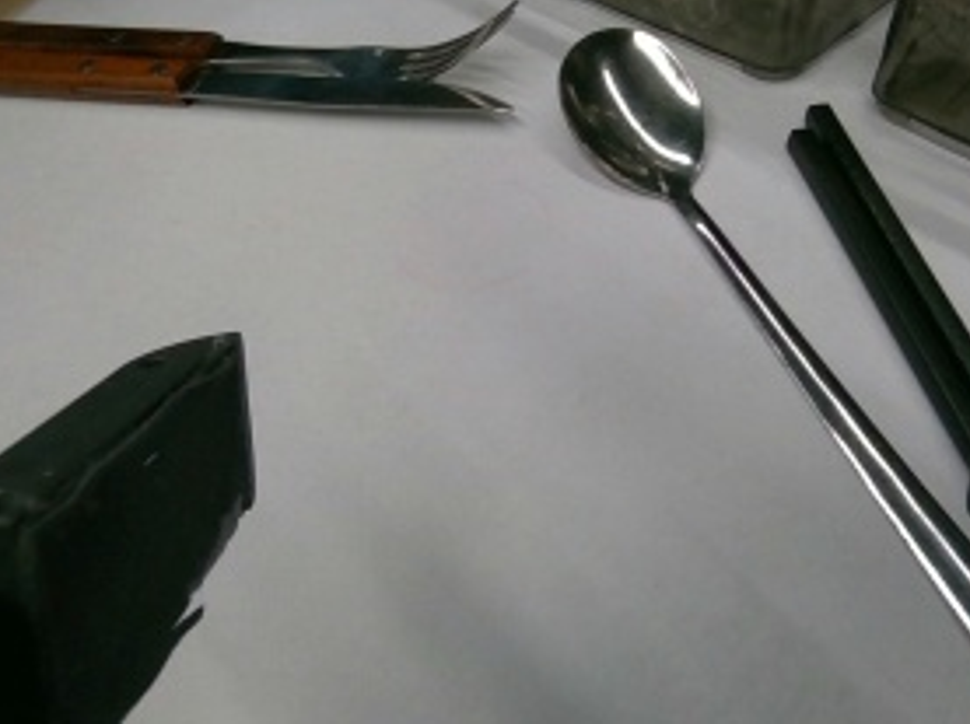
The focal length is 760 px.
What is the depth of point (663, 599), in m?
0.13
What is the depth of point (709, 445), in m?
0.14
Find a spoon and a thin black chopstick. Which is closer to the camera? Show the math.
Spoon: at (628, 92), depth ≈ 19.6 cm
Thin black chopstick: at (943, 351), depth ≈ 14.9 cm
Comparison: 14.9 < 19.6
Closer: thin black chopstick
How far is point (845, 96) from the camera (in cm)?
20.9
